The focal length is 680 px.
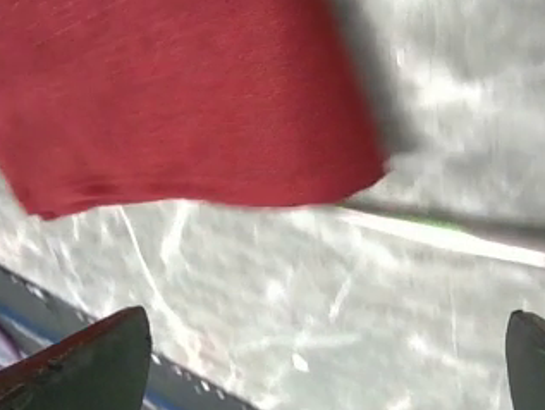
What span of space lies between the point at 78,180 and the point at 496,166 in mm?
197

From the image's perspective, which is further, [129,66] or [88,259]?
[88,259]

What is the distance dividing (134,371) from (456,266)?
0.113 m

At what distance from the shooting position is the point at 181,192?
259 millimetres

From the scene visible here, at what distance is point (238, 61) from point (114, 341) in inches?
3.72

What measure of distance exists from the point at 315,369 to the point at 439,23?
0.636ft

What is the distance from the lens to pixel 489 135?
174 mm

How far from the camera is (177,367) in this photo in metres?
0.411

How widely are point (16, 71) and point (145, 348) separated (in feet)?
0.555

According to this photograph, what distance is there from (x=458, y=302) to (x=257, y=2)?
4.59 inches

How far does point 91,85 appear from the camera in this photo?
255 millimetres

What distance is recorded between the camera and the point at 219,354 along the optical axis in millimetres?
364

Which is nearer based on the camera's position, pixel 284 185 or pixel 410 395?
pixel 284 185

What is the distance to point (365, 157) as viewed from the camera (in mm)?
196

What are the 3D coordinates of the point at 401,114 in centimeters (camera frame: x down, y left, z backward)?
(-2.5, -3.6, -18.8)

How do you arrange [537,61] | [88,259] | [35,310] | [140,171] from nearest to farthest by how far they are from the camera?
[537,61], [140,171], [88,259], [35,310]

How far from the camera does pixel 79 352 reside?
11.9 cm

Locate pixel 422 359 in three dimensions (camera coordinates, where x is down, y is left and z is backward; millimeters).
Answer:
(60, -58, -257)

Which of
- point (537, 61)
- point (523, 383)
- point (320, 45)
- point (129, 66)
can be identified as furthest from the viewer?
point (129, 66)

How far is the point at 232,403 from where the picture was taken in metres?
0.399

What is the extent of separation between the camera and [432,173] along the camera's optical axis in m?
0.194

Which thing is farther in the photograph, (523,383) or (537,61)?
(537,61)

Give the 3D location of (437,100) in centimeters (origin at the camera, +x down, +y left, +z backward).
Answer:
(-2.8, -4.4, -17.8)
